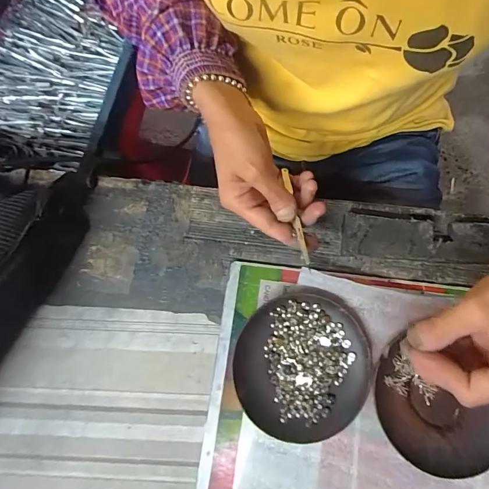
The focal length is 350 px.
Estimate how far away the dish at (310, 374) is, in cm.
31.0
